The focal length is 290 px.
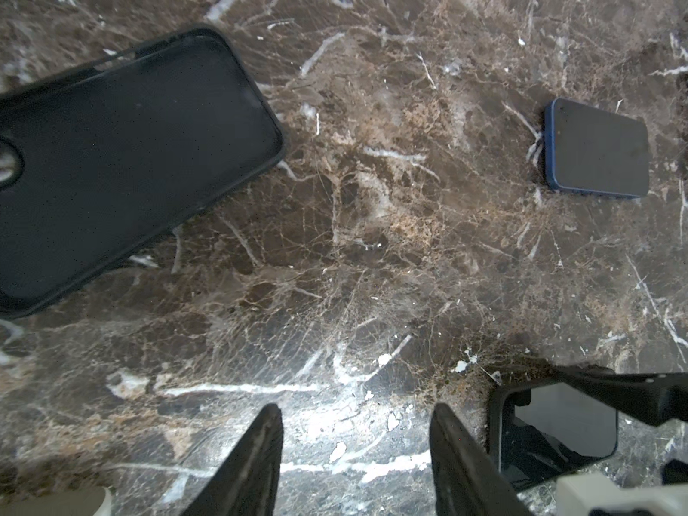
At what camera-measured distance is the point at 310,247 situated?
0.17 meters

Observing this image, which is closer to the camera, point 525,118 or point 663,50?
point 525,118

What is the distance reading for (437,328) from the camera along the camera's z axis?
204 millimetres

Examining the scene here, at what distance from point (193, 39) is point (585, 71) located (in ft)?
1.09

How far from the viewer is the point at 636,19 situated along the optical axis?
0.960ft

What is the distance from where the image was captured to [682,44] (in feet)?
1.05

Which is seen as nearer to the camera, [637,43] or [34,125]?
[34,125]

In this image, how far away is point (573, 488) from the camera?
13.7 cm

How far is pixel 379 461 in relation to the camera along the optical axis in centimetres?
18.7

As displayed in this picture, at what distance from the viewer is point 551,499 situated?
0.24m

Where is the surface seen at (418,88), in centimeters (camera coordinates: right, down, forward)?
(5.3, -11.2, 20.3)

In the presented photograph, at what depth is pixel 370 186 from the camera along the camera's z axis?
189 millimetres

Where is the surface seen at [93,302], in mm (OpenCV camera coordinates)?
(-118, 20, 141)

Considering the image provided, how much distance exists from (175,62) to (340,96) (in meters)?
0.09

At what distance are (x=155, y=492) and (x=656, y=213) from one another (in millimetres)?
480

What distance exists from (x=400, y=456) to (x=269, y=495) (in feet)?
0.45

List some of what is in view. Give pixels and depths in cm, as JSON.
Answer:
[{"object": "blue-edged phone", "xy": [593, 152], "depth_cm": 25.0}, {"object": "dark-screened phone", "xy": [572, 425], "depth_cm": 24.6}, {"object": "black phone case", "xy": [93, 170], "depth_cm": 14.1}]

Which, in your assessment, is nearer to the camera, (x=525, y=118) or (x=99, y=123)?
(x=99, y=123)
